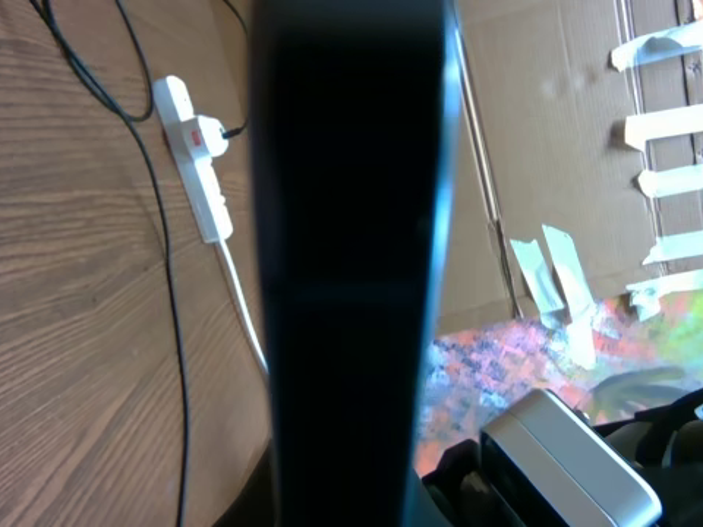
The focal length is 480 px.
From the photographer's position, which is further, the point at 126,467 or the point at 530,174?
the point at 530,174

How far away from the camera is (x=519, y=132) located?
3.134ft

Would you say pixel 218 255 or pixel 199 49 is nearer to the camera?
pixel 218 255

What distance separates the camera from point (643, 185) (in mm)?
969

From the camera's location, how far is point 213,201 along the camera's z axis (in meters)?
0.599

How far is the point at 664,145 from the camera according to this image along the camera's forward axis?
0.950 meters

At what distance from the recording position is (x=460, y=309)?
104.2cm

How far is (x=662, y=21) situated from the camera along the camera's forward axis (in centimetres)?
89.7

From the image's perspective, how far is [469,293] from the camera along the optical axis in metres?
1.034

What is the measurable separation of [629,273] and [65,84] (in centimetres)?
105.0

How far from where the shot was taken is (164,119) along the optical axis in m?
0.564

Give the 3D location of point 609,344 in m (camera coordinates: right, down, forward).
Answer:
(0.571, 0.180, 1.057)

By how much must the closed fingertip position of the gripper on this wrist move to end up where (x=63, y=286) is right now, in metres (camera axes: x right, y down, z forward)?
(-0.204, -0.018, 0.241)

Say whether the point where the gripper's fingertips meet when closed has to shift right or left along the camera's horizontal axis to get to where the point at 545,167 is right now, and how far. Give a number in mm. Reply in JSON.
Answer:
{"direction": "right", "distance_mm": 395}

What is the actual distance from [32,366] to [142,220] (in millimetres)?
205

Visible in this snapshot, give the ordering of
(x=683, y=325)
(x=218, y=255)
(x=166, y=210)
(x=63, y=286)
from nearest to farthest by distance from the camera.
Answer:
(x=63, y=286) → (x=166, y=210) → (x=218, y=255) → (x=683, y=325)

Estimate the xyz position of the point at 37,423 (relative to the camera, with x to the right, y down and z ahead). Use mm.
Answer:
(-192, 98, 285)

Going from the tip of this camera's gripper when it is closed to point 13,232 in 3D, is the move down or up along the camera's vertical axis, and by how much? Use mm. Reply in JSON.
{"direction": "up", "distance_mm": 54}

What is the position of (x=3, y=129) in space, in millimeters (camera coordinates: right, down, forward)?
(-238, -91, 317)

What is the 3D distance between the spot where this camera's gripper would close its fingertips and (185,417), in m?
0.406

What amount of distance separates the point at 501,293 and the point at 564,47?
0.501 meters

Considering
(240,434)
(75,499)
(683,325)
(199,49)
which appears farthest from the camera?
(683,325)

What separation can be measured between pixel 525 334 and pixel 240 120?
0.749 m

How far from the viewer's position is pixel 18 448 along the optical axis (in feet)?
0.876

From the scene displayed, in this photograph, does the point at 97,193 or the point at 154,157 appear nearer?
the point at 97,193

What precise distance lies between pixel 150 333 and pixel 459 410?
32.16 inches

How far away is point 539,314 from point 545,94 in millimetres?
455
